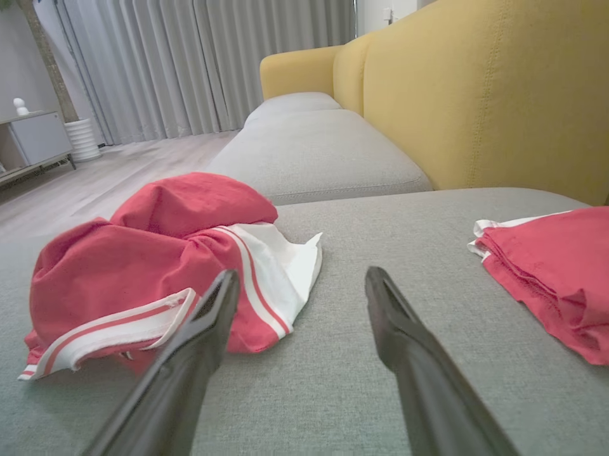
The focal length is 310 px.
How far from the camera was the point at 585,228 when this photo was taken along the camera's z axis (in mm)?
268

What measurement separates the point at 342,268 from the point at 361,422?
5.66 inches

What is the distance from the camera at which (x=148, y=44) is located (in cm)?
327.2

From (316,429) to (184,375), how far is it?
138 mm

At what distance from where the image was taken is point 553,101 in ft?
1.72

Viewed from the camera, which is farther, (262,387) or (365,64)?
(365,64)

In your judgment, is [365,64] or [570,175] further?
[365,64]

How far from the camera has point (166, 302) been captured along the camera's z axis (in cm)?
18.9

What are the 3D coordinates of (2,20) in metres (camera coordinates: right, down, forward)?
(-2.465, -1.709, 2.484)

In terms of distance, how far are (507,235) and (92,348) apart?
1.073 ft

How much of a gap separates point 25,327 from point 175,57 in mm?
3743

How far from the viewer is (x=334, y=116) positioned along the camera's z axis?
4.237 feet

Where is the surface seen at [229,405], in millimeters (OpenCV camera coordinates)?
(-47, 111, 185)

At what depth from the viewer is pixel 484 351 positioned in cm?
20.4

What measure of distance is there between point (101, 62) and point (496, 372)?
427.0 centimetres

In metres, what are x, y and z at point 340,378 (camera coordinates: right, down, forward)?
(0.023, 0.097, 0.195)

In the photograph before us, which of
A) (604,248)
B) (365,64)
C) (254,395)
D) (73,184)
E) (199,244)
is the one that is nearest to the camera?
(254,395)

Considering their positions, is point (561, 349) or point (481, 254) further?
point (481, 254)

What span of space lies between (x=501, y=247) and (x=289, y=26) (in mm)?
3621

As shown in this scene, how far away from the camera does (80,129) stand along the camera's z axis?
287.8 centimetres

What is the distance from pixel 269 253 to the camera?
0.26 metres

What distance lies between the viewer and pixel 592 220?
275mm

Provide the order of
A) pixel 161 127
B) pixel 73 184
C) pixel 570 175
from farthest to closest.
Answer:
pixel 161 127, pixel 73 184, pixel 570 175
